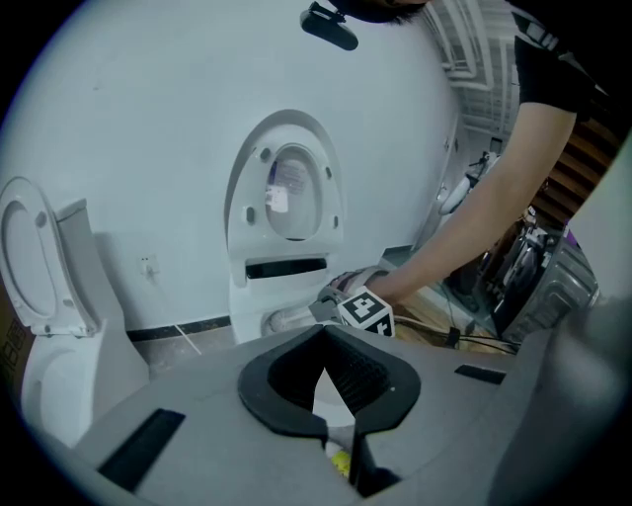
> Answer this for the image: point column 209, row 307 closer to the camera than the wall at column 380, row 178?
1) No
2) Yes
2
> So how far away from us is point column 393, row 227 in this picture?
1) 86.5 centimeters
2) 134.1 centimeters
2
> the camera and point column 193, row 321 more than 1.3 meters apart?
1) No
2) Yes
1
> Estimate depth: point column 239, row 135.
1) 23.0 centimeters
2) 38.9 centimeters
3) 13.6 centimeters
2
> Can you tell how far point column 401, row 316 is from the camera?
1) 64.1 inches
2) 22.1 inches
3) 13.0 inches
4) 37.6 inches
4
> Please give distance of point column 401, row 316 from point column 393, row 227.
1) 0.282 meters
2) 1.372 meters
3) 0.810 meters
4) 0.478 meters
3
